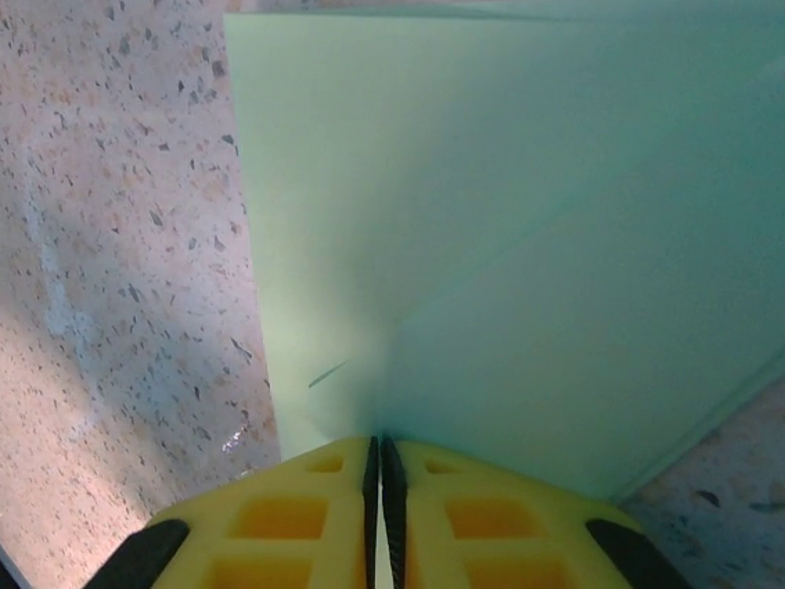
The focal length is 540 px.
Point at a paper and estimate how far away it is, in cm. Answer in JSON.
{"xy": [530, 214], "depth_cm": 6.6}
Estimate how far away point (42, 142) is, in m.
0.141
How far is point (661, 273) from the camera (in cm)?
5.8
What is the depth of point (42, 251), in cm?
16.3
